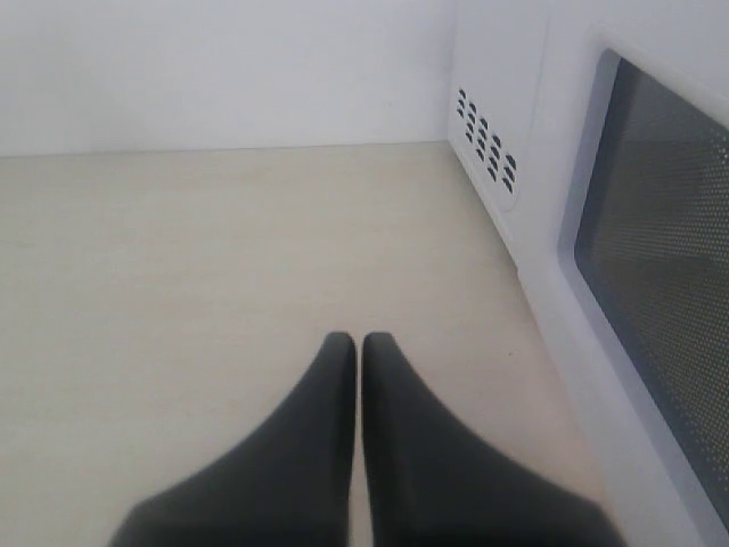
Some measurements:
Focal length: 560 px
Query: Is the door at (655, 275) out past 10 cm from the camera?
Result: yes
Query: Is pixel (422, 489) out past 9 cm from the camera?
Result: no
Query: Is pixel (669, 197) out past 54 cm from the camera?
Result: no
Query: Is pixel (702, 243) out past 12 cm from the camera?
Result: yes
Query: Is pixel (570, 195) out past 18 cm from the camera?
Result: yes
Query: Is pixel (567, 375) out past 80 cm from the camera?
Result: no
